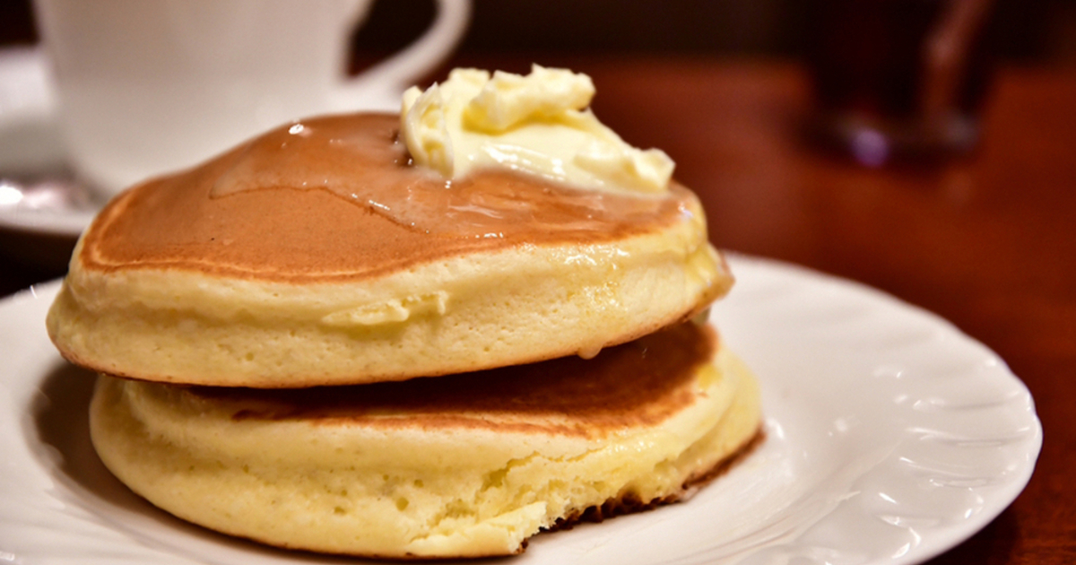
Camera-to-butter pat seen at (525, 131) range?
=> Approximately 31.1 cm
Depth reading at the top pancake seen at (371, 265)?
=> Approximately 27.4 cm
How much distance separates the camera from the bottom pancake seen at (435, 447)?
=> Approximately 27.6 cm
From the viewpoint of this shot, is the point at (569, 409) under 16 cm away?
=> No
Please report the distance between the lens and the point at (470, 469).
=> Approximately 27.9 cm
